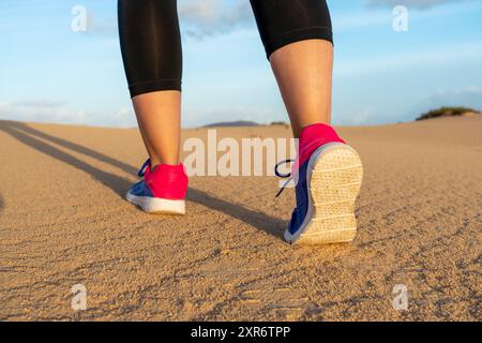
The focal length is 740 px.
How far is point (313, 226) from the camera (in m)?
1.241
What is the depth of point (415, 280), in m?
1.123
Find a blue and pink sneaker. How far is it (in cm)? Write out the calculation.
Position in the image: (324, 188)
Edges: (321, 242), (327, 125)
Size in the image = sqrt((327 - 321)**2 + (242 - 125)**2) = 117 px
Real size ~ 19.6 cm
Distance from the camera = focal length * real size / size in the image = 740 * 19.6 / 117 = 124.0 cm
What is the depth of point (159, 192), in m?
1.510
